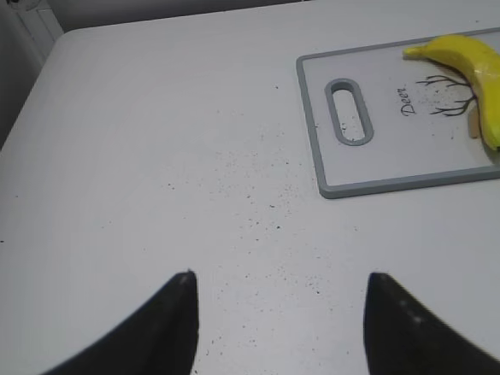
Input: How much space is there between your fingertips and the board near (382, 163) (centimetres)? A rough figure will do. Say it as you would aloud.
Output: thirty-two centimetres
